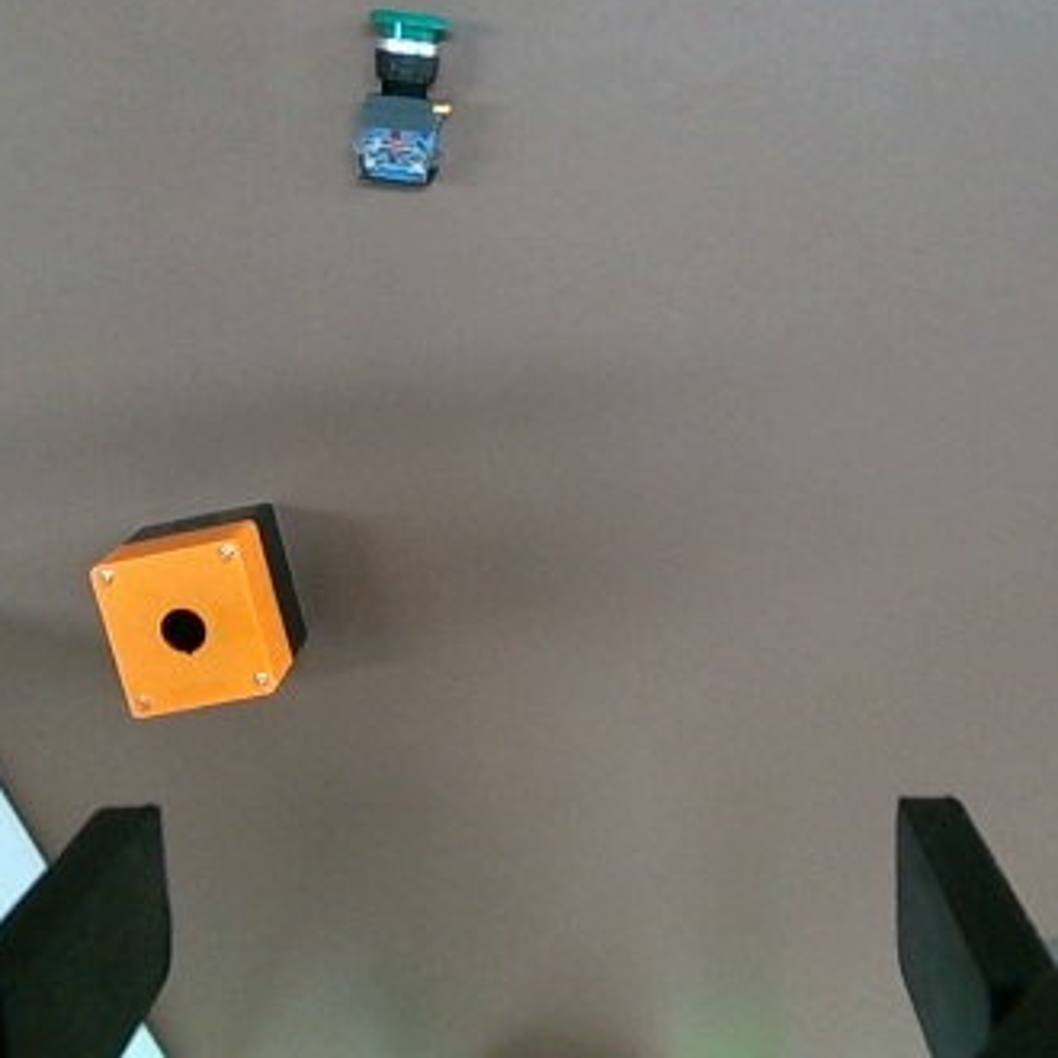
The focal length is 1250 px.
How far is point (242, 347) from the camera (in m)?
0.620
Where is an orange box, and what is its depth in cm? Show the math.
Location: (197, 597)
Endpoints: (176, 523), (223, 699)
Size in the image = sqrt((223 - 176)^2 + (699 - 523)^2) = 182 px
Real size ≈ 8.8 cm
Depth = focal length * real size / size in the image = 1250 * 8.8 / 182 = 60.4 cm
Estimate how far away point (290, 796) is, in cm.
66.5
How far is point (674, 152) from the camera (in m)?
0.602
